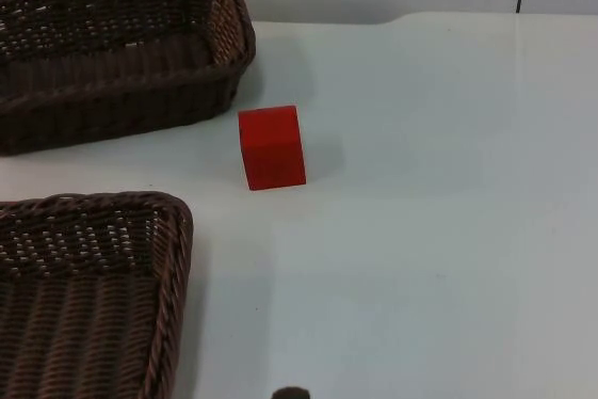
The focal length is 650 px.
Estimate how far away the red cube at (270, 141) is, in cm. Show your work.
Physical size ≈ 6.5 cm
Endpoints: (266, 109), (276, 186)
Size in pixels = √((276 - 266)² + (186 - 109)²) = 78 px
Distance = focal length · physical size / size in pixels = 650 · 6.5 / 78 = 54.2 cm
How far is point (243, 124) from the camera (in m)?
0.541
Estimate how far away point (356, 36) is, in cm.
70.4
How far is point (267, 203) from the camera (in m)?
0.548
